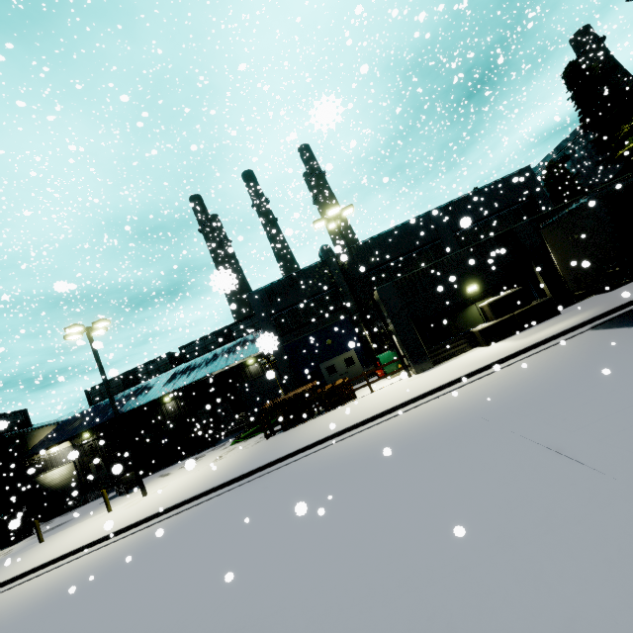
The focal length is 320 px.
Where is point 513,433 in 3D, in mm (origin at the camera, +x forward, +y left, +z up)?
(6617, -4125, -2450)

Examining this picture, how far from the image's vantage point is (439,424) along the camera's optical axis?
8.94m

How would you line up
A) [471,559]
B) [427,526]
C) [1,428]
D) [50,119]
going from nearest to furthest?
[471,559], [1,428], [427,526], [50,119]

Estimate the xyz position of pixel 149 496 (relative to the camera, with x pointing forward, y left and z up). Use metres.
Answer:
(16.30, 8.58, -9.24)

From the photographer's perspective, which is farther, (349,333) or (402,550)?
(349,333)

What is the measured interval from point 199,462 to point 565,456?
840 inches

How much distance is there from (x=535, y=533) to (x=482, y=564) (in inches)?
30.9

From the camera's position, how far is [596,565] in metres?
3.22

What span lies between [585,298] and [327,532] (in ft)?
59.1

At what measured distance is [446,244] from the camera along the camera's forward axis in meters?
25.1

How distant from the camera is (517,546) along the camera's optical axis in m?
3.85

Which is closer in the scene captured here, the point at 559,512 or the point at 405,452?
the point at 559,512

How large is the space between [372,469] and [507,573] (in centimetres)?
461

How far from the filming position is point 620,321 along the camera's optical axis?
10891 millimetres

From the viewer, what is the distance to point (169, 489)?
15789mm

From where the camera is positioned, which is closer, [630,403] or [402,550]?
[402,550]

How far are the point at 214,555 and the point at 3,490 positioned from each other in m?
32.4

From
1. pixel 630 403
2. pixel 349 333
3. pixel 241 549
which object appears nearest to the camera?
pixel 630 403

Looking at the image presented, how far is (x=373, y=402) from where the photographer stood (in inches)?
575

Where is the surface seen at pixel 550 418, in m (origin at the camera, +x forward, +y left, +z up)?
(6.54, -4.83, -2.11)

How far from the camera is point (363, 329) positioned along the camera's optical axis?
23.8 m

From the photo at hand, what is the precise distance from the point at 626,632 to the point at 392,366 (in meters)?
17.6

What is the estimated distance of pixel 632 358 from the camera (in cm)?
762
